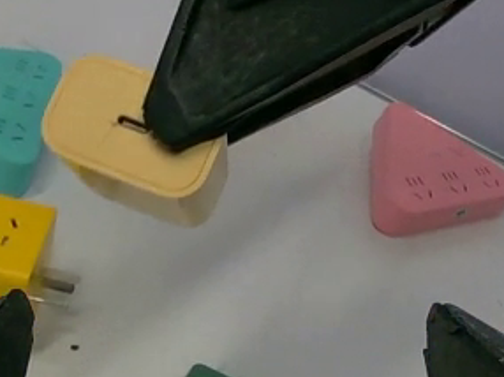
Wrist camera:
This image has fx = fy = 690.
If the socket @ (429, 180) is the target, which direction of camera turn would correct the aim, right or left?
Answer:
right
Pushing the socket from its right side in the image, would it travel toward the edge or the middle of the photo?
Answer:
the middle
